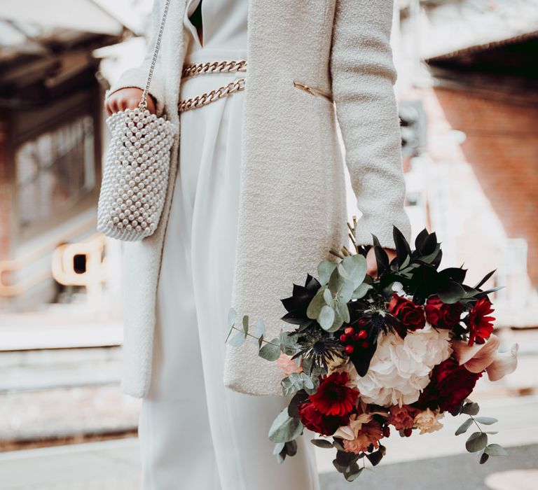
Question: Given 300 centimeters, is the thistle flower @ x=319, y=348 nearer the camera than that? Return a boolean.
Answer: True

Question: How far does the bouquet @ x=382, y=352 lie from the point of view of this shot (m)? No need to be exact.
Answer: 1.65 meters

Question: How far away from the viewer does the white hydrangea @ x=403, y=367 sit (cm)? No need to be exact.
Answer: 163 centimeters

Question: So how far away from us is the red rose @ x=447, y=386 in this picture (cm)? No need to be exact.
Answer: 169 centimeters

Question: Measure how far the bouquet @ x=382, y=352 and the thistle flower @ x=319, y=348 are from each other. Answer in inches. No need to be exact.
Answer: 4 inches

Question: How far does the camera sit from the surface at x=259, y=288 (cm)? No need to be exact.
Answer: 179 centimeters

